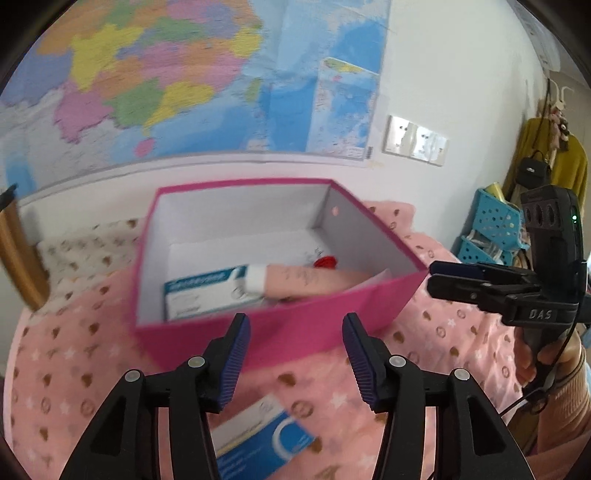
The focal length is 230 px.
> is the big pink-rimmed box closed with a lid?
No, it's open at the top.
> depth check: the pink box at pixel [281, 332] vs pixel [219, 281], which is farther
pixel [219, 281]
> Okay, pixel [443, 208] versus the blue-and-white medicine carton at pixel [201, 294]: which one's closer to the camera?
blue-and-white medicine carton at pixel [201, 294]
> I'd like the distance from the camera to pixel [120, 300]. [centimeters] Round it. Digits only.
24
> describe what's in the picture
An open pink-rimmed box holding a tube and a blue-and-white carton sits on a pink patterned cloth, with a map on the wall behind and a hand holding a black gripper device at the right.
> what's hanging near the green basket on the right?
The basket is blue, not green; a mustard-yellow garment and a black bag hang near it.
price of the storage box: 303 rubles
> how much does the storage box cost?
The storage box costs 303 rubles.
